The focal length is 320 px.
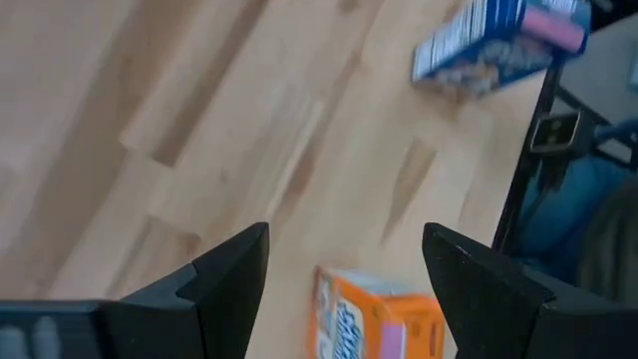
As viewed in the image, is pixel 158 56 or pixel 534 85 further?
pixel 534 85

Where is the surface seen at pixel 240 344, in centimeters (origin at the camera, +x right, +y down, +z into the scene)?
(-2.0, 4.1, 8.1)

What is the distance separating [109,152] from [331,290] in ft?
0.655

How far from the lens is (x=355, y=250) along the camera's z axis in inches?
11.77

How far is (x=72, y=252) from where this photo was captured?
0.232 metres

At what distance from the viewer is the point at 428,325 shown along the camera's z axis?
17.6cm

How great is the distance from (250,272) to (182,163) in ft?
0.657

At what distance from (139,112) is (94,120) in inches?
1.24

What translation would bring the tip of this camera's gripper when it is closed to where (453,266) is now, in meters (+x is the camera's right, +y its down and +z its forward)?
(0.025, 0.004, -0.023)

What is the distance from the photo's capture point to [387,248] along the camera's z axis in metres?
0.309

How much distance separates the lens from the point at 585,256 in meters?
0.619

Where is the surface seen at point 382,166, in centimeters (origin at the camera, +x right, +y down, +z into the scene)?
(5.9, -1.6, 31.3)

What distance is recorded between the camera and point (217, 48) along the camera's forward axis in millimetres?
274

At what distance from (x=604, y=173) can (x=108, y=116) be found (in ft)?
2.987

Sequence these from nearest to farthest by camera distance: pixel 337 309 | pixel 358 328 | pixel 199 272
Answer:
pixel 199 272 < pixel 358 328 < pixel 337 309

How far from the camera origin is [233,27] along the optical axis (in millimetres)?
279

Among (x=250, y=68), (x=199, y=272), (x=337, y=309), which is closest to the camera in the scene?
(x=199, y=272)

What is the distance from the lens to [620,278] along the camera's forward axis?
0.529m

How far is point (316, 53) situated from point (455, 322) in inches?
10.62

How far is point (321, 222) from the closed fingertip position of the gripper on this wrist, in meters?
0.183

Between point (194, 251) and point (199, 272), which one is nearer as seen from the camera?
point (199, 272)

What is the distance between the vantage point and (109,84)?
0.810ft

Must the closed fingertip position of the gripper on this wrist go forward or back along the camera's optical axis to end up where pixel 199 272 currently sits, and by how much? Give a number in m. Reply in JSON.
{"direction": "back", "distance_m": 0.040}

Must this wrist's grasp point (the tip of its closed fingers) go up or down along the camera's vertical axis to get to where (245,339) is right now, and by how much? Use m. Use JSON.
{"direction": "down", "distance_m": 0.022}

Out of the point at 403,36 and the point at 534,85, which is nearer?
the point at 403,36

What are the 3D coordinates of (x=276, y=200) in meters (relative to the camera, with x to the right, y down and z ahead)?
(-0.038, 0.016, 0.280)

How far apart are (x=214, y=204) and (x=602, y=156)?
86.8 cm
